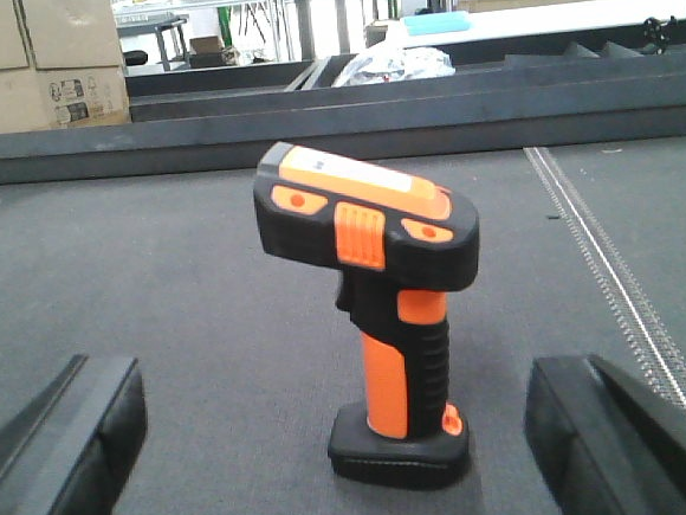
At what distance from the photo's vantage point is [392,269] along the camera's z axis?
0.846 feet

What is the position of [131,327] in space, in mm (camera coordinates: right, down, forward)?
(-178, 59, 496)

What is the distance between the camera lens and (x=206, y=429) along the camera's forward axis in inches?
14.99

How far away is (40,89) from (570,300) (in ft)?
2.533

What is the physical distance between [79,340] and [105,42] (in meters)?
0.718

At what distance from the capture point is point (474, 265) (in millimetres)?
269

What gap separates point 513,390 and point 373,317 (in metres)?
0.144

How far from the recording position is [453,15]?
2120 millimetres

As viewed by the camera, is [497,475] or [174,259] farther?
[174,259]

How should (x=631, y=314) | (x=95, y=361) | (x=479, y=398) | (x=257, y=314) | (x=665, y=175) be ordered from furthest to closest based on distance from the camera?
(x=665, y=175) > (x=257, y=314) > (x=631, y=314) > (x=479, y=398) > (x=95, y=361)

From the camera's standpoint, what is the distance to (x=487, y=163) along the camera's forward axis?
0.744 meters

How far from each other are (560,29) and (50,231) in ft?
5.230

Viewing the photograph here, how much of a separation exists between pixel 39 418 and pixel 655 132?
815mm

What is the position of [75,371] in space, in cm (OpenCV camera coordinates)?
(-4.8, 2.0, 10.6)

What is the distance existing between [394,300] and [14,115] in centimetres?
78.3

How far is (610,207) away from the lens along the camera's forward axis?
1.959ft

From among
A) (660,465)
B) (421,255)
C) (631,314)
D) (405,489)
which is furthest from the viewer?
(631,314)

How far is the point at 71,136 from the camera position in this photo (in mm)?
828

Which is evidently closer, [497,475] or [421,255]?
[421,255]

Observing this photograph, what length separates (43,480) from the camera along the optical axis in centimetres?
8.3

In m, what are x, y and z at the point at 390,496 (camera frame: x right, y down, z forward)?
(0.025, 0.128, 0.321)

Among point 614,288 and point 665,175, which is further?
point 665,175

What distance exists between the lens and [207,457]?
0.359m
